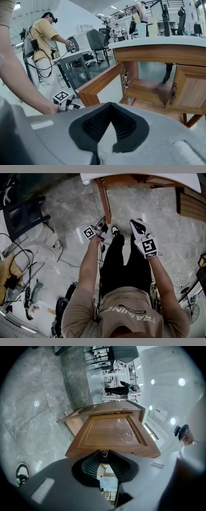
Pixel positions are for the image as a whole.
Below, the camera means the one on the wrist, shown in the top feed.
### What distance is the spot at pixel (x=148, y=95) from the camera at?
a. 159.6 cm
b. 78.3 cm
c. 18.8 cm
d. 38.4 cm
d

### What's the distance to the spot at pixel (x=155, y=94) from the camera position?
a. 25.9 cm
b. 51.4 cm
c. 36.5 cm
c

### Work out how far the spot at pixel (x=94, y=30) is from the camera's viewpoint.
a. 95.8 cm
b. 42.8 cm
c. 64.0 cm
a

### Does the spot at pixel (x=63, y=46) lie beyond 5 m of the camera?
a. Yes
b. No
b

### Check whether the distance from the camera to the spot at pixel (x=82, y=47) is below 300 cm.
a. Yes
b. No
a

